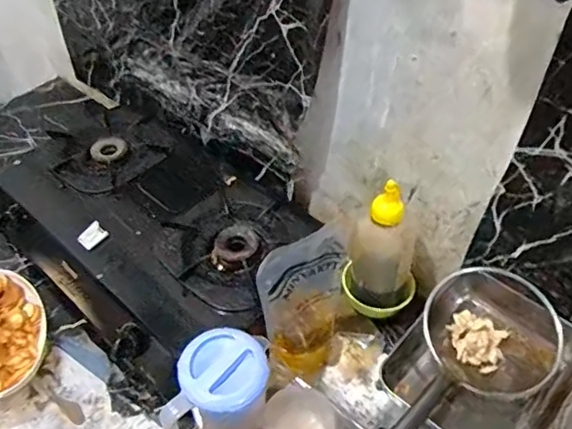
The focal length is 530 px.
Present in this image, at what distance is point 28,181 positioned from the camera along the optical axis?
965 millimetres

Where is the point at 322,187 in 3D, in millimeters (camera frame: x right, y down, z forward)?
(60, -46, 895)

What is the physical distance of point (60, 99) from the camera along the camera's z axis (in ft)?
3.981

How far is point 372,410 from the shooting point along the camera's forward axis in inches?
29.59

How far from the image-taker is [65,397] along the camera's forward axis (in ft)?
2.422

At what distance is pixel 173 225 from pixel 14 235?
1.005 ft

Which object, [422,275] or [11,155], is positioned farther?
[11,155]

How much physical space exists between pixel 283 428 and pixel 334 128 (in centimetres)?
43.3

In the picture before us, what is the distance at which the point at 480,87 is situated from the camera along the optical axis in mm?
624

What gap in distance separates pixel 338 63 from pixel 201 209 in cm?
32.0

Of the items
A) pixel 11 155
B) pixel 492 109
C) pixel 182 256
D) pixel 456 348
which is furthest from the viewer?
pixel 11 155

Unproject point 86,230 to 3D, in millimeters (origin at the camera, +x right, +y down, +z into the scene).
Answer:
(-313, 25, 812)

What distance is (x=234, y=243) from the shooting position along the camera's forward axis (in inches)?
31.74

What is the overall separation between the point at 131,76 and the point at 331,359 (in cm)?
68.3

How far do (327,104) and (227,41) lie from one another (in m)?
0.193

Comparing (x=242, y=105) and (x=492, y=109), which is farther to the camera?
(x=242, y=105)

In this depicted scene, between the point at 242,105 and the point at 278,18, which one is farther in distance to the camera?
the point at 242,105

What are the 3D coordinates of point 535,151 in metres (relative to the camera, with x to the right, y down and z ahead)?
(0.287, -0.073, 0.627)

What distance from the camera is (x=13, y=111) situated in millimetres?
1137

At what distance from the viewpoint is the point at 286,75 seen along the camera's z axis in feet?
2.584

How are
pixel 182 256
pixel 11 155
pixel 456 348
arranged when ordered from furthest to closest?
1. pixel 11 155
2. pixel 182 256
3. pixel 456 348

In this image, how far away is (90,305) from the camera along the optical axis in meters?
0.807

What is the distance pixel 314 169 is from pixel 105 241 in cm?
35.5
